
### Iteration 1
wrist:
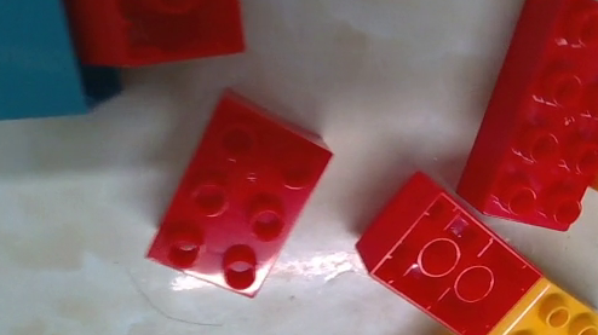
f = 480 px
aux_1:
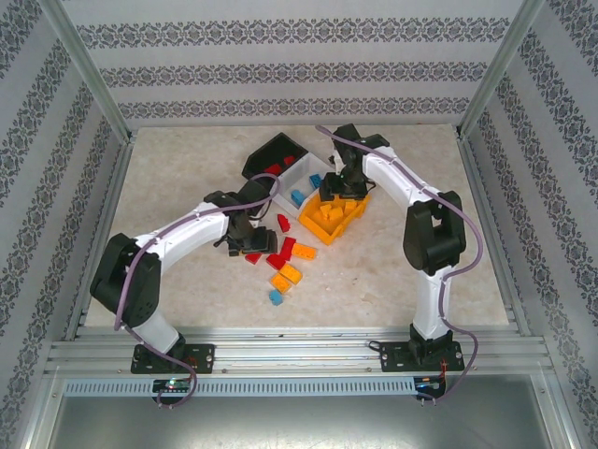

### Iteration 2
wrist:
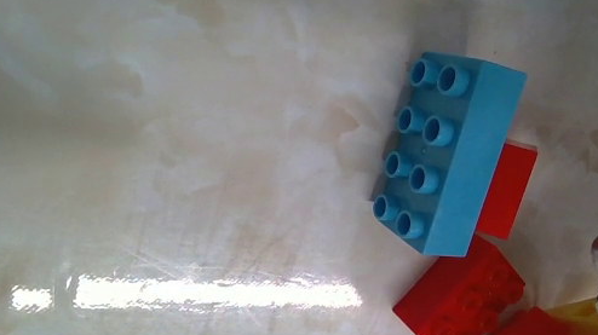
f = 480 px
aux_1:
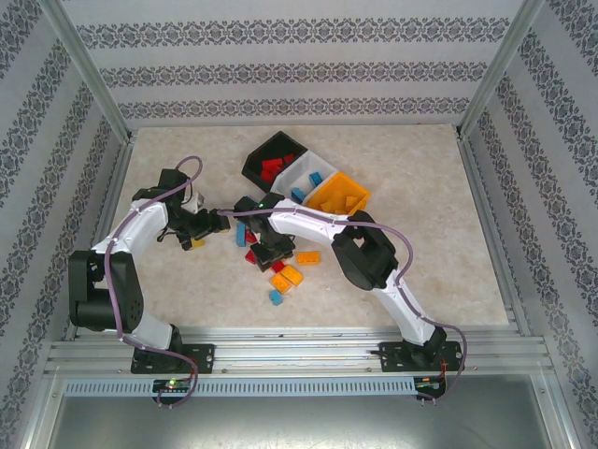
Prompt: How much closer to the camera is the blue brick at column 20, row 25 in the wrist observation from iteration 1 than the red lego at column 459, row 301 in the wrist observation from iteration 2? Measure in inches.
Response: 3.9 inches

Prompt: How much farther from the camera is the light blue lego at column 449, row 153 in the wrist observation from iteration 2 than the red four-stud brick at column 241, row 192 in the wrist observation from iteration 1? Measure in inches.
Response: 1.0 inches

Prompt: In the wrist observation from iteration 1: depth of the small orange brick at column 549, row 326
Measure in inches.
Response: 6.1 inches

